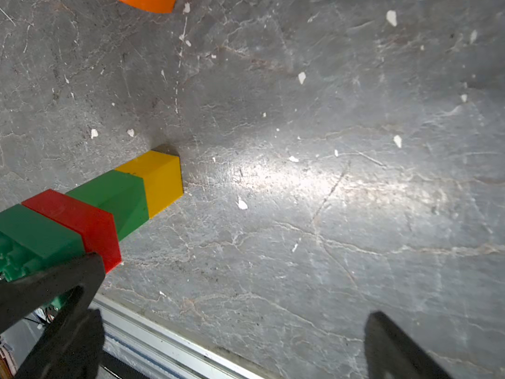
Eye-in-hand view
Q: On which side, left or right, of the fingers is the yellow brick near (x=155, y=166)?
A: left
Q: Depth reading at the yellow brick near (x=155, y=166)?
A: about 0.234 metres
